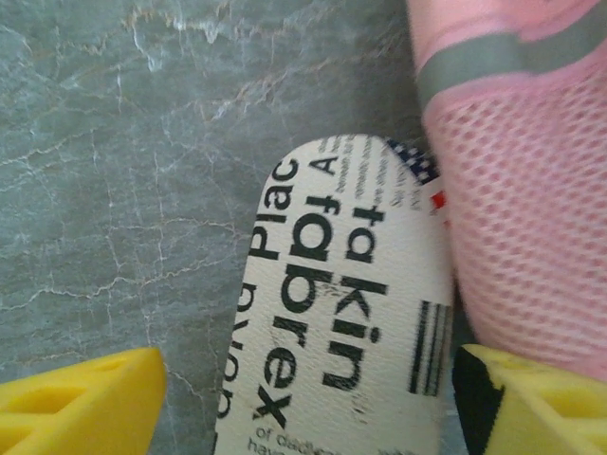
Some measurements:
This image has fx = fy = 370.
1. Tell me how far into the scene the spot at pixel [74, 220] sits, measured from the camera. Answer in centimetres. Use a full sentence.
Relative to the camera, the spot at pixel [74, 220] sits at a depth of 13.6 centimetres.
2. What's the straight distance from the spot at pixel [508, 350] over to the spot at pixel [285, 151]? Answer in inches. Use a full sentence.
The direct distance between the spot at pixel [508, 350] and the spot at pixel [285, 151] works out to 3.7 inches.
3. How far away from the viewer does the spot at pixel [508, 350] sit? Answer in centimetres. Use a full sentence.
The spot at pixel [508, 350] has a depth from the camera of 8.6 centimetres.
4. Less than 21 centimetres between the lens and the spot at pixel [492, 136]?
yep
